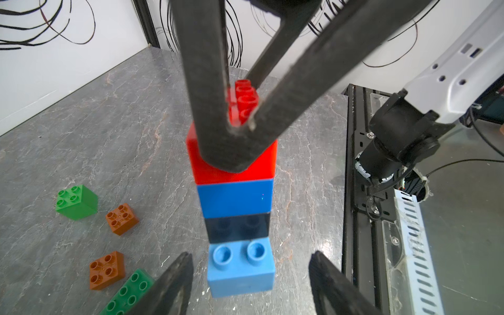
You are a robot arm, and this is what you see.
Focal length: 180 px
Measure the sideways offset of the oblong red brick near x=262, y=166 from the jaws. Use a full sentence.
Seen from the wrist camera, the oblong red brick near x=262, y=166 is offset from the fingertips by 0.5 cm to the right.

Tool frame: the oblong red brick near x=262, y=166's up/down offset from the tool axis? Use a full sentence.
In the wrist camera image, the vertical offset of the oblong red brick near x=262, y=166 from the gripper's pointing line is 5.5 cm up.

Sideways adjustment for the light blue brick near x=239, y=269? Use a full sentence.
Compared with the fingertips, the light blue brick near x=239, y=269 sits off to the side by 0.5 cm to the left.

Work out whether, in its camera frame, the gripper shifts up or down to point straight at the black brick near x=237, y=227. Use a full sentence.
The gripper, to aim squarely at the black brick near x=237, y=227, must move in the image up.

